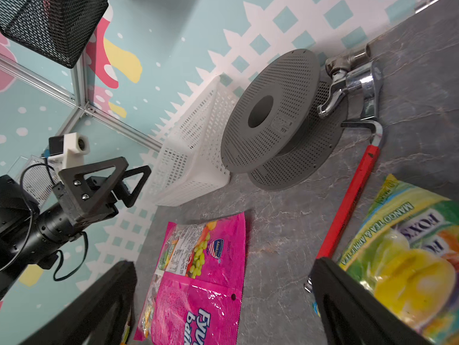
Swiping the grey perforated spool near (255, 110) away from the gripper: left or right, from the camera's view?
right
If a tool sits on the left side of the grey perforated spool in the camera's view and pushes it sideways, will the grey perforated spool move away from the gripper?
yes
